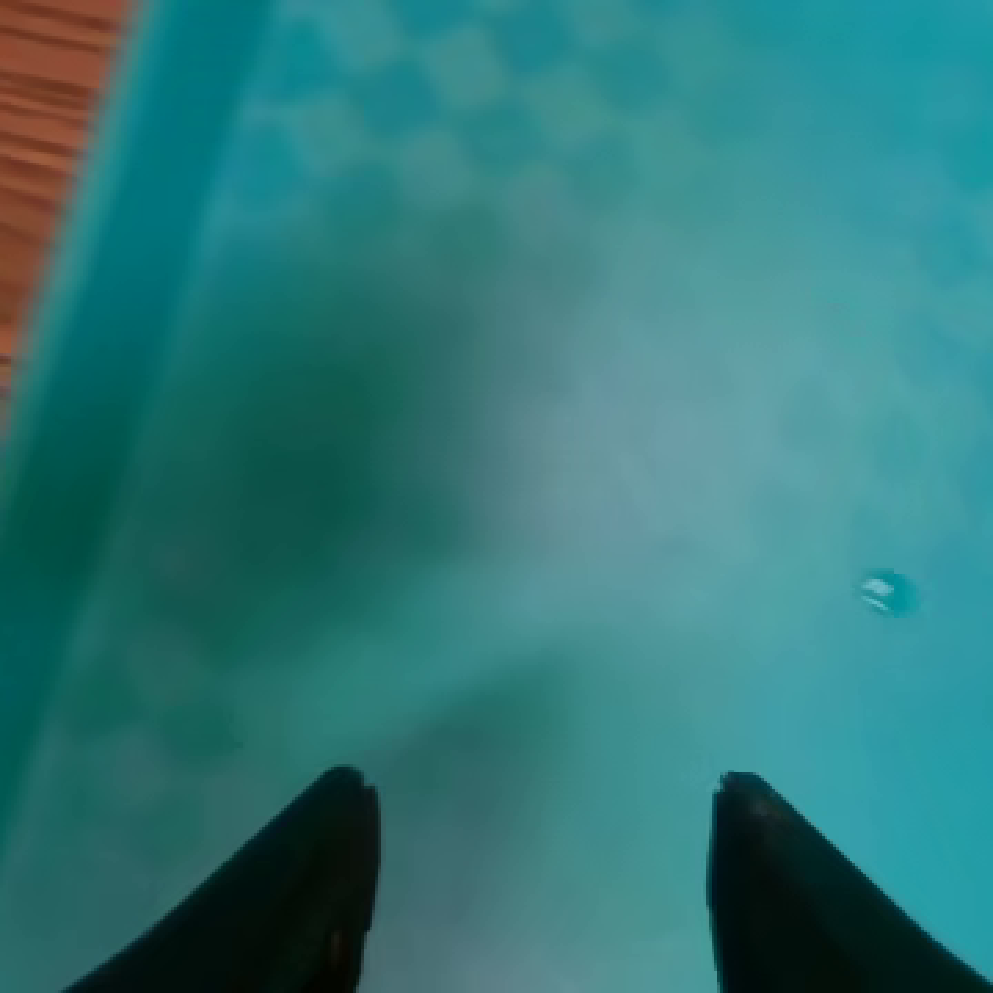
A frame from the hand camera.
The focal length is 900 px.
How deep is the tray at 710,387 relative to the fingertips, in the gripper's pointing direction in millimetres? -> 77
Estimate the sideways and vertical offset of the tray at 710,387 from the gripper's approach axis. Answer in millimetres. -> 29 right / 21 up
